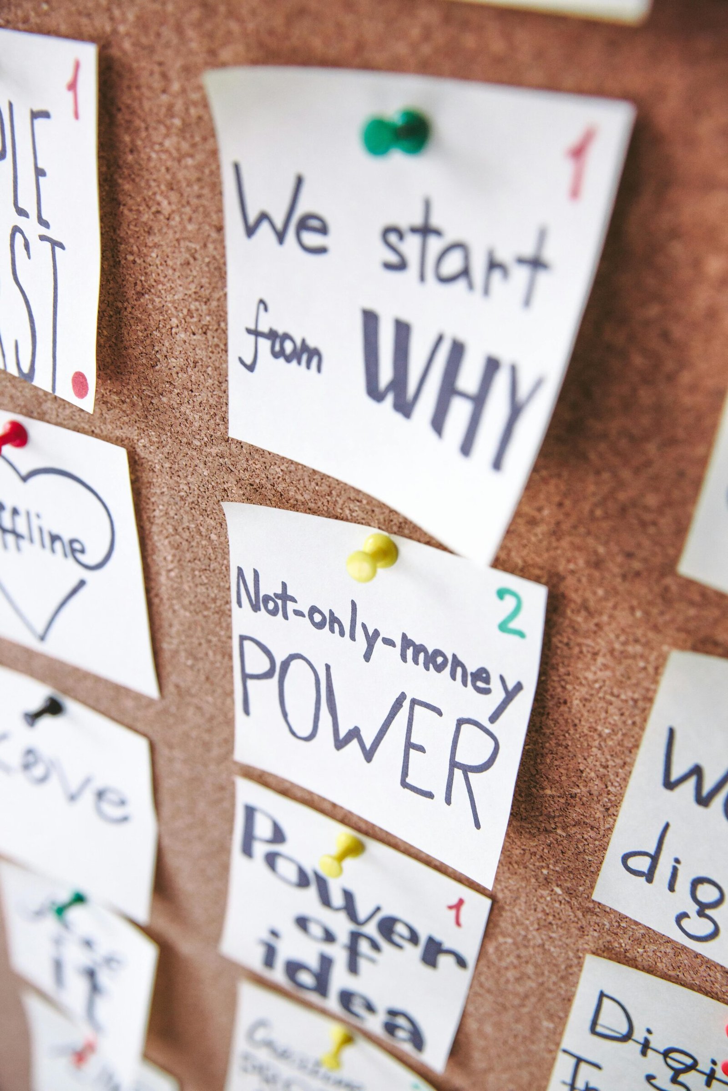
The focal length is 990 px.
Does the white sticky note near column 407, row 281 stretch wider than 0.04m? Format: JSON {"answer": true}
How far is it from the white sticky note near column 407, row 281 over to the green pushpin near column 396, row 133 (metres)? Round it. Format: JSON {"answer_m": 0.03}
